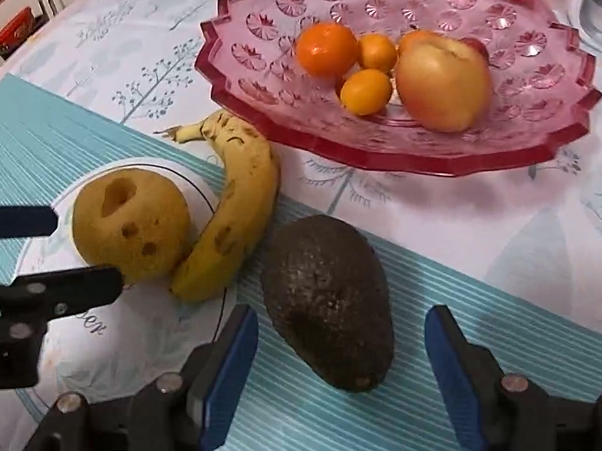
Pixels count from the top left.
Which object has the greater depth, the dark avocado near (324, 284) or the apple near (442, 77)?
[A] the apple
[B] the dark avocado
[A] the apple
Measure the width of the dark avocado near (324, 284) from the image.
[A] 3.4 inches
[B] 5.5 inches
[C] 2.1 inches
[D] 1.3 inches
[C] 2.1 inches
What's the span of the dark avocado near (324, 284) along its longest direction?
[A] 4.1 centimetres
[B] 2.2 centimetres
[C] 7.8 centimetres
[C] 7.8 centimetres
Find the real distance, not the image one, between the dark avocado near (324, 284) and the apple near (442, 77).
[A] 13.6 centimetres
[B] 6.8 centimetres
[A] 13.6 centimetres
